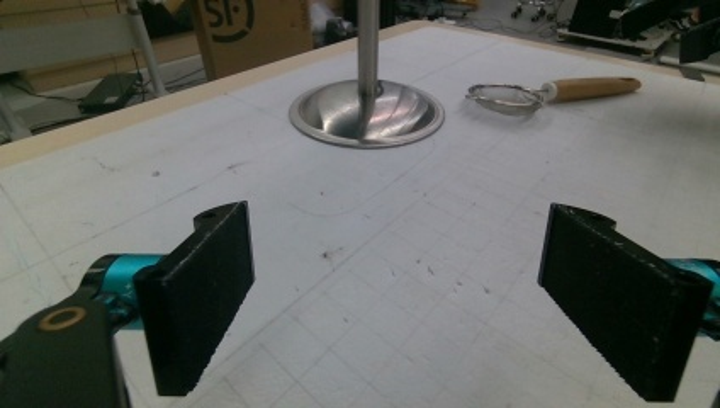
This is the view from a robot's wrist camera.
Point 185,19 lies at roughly 89.8 in from the camera.
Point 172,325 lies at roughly 2.6 in from the camera.
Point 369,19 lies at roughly 12.2 in from the camera.
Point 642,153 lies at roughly 12.2 in from the camera.
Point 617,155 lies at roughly 12.0 in from the camera.
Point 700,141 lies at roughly 12.9 in from the camera.
